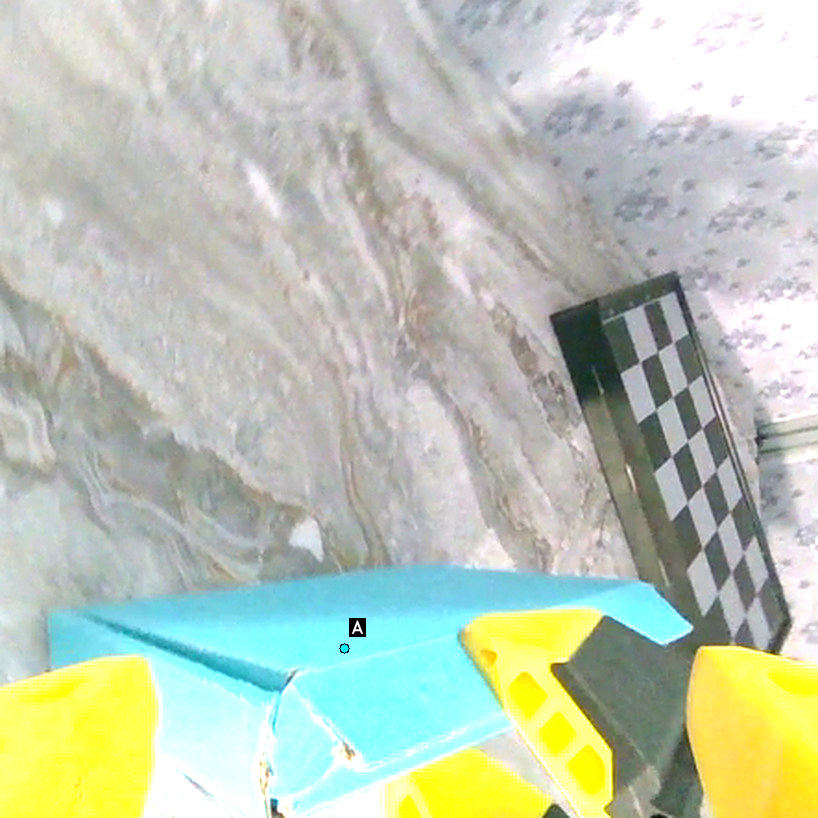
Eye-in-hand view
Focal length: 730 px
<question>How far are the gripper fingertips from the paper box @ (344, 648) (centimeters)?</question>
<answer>11.3 cm.</answer>
